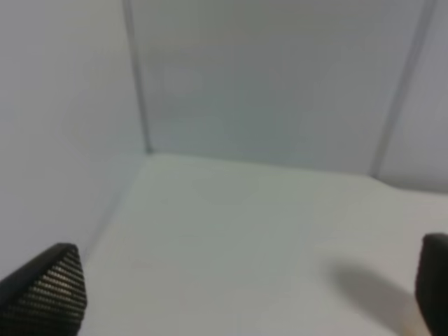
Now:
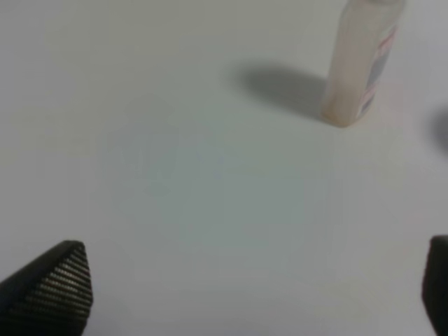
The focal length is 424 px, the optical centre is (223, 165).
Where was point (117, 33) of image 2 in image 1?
[240, 219]
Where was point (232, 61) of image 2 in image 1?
[337, 273]
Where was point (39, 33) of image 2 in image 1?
[178, 206]
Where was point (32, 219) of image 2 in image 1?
out of view
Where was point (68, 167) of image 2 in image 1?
out of view
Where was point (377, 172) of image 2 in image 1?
out of view
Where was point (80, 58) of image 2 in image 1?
[207, 238]
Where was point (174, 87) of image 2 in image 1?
[282, 288]
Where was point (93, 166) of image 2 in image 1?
out of view
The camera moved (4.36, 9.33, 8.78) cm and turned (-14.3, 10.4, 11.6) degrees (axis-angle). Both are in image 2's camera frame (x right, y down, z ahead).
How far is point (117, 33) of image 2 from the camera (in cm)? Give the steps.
Match in image 1: (240, 219)
Lens distortion: small
Without the rotation = (240, 219) rotated by (14.3, -10.4, -11.6) degrees = (163, 116)
Parallax in y = 116 − 33 = 83 px
Pixels from centre = 116 − 165 = -49 px
Depth = (focal length × move down − pixels from centre × move ahead) / parallax = (424 × 9.33 − (-49) × 8.78) / 83 = (3955.92 − (-430.22)) / 83 = 4386.14 / 83 = 52.8 cm
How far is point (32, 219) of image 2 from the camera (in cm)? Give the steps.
Match in image 1: out of view, so can't triangulate
Depth by eye ≈ 35.7 cm
